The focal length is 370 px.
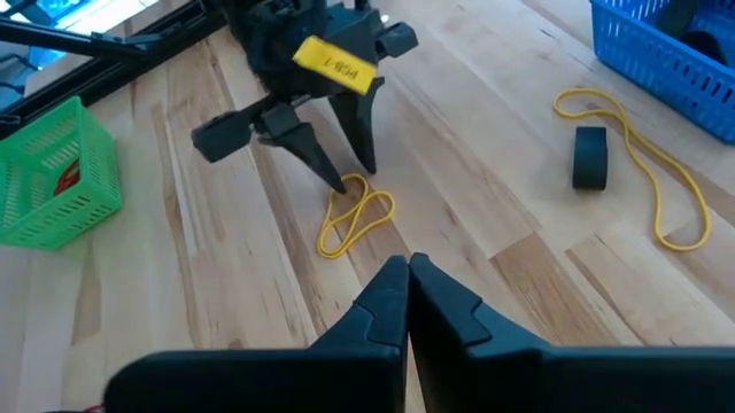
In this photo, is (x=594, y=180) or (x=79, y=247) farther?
(x=79, y=247)

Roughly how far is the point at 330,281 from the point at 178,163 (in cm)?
23.8

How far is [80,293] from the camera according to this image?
0.352 meters

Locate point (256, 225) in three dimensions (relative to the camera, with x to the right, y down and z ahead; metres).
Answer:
(-0.104, 0.016, 0.330)

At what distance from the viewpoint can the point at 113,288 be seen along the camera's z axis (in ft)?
1.124

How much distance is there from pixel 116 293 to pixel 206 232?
3.90 inches

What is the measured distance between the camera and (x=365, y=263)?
0.283 meters

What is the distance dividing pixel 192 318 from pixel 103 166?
8.36 inches

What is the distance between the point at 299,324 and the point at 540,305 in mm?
167

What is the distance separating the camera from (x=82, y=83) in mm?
526

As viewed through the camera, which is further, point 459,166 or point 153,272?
point 153,272

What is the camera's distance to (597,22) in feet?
0.907

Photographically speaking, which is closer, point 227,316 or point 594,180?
point 594,180

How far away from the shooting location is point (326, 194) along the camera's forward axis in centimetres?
32.4

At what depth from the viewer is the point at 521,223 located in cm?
26.3

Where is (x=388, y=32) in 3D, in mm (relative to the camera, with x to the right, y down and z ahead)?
(11, -134, 285)

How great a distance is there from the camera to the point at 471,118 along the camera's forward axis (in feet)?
1.044
